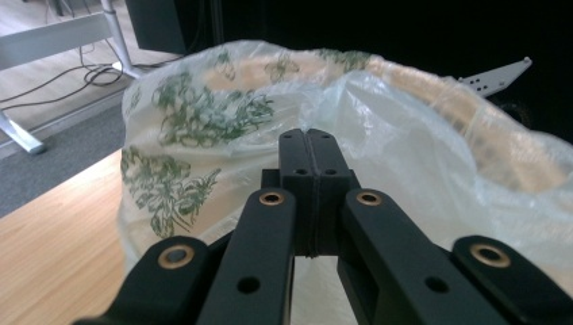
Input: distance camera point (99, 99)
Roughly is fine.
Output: Close to 172 cm.
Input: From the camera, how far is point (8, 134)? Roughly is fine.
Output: 141 cm from the camera.
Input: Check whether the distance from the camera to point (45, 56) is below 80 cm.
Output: No
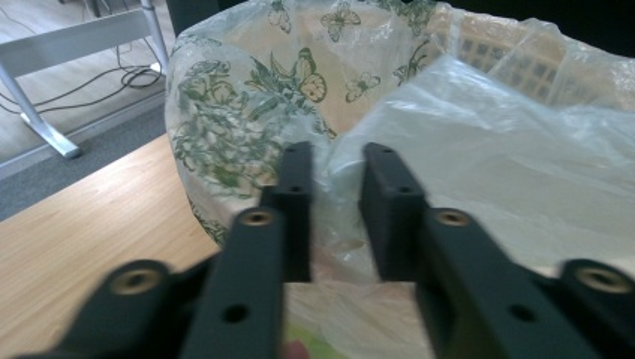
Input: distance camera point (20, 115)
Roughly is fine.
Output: Close to 162 cm.
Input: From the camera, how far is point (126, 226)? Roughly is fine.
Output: 42 cm from the camera.
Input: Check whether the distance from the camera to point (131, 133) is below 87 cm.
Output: No
